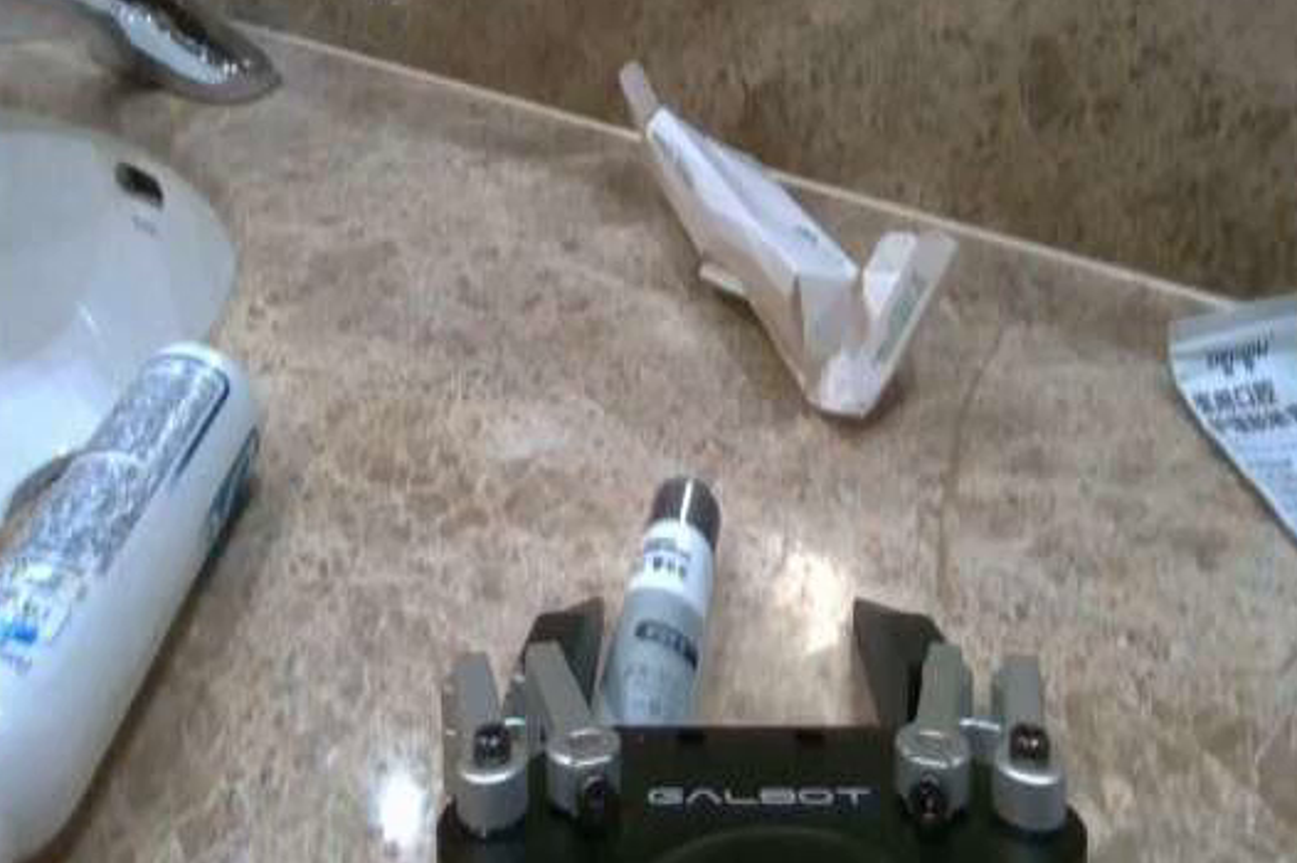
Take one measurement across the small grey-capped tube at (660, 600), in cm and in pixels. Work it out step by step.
Actual size: about 2.1 cm
Endpoints: (625, 595), (710, 607)
Size in the image = sqrt((710 - 625)^2 + (607 - 595)^2) = 86 px
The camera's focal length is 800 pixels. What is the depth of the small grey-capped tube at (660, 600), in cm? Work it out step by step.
Depth = focal length * actual size / size in the image = 800 * 2.1 / 86 = 19.5 cm
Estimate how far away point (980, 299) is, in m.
0.337
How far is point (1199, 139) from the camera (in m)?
0.317
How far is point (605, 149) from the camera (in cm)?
42.5
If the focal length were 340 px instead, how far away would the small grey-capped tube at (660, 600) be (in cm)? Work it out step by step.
Depth = focal length * actual size / size in the image = 340 * 2.1 / 86 = 8.3 cm
